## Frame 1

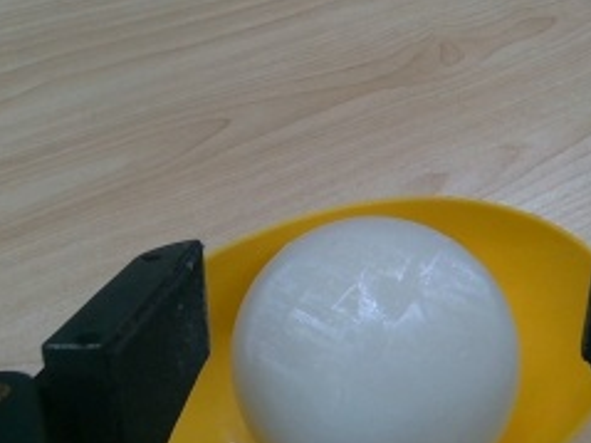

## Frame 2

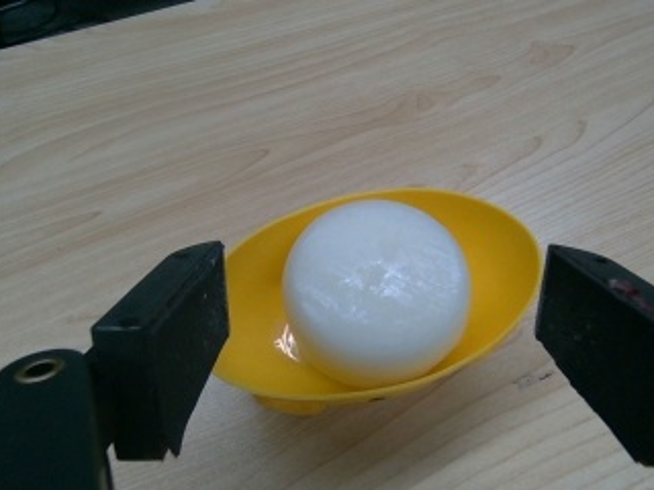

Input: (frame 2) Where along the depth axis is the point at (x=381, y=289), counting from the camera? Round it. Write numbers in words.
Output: Fourteen centimetres.
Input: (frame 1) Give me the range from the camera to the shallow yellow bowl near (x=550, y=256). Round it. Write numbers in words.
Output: Thirteen centimetres.
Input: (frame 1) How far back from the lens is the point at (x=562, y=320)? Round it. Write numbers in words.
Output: Thirteen centimetres.
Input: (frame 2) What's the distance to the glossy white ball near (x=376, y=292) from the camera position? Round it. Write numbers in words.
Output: Fourteen centimetres.
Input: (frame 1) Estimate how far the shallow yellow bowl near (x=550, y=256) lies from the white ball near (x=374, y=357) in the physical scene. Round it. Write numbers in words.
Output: Six centimetres.
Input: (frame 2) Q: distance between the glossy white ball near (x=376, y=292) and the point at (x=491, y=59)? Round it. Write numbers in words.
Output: Twenty-four centimetres.
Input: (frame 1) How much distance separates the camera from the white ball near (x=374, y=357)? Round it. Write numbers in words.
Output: Eleven centimetres.
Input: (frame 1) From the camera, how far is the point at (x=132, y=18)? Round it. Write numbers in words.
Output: Twenty-seven centimetres.
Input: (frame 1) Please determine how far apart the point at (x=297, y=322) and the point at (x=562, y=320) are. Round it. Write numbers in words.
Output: Seven centimetres.
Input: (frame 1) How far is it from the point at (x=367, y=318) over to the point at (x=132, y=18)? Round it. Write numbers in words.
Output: Twenty-one centimetres.
